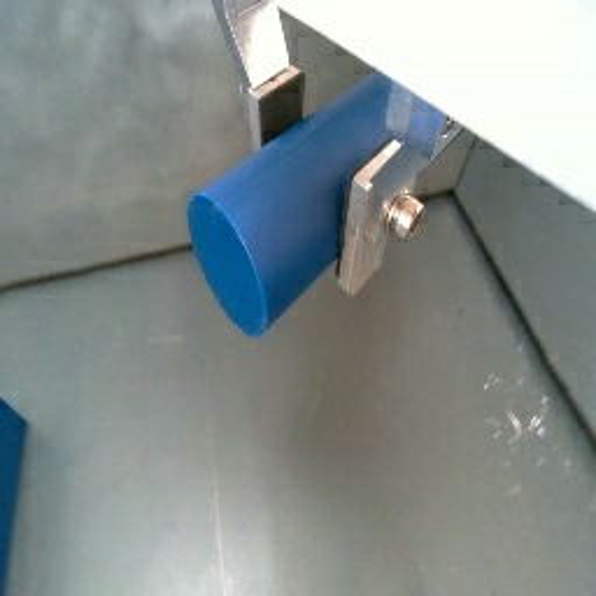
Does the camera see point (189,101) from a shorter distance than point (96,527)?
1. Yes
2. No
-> 2
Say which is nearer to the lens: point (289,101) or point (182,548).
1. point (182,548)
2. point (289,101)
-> 2
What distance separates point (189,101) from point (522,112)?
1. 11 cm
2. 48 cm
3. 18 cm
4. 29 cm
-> 4
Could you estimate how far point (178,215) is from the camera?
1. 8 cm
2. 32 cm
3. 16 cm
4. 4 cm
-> 2
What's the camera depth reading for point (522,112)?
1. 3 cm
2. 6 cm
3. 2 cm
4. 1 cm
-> 2
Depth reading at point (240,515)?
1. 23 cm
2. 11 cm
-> 1
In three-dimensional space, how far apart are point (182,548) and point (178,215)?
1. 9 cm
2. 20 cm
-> 2
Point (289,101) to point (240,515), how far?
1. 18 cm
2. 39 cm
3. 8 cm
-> 1
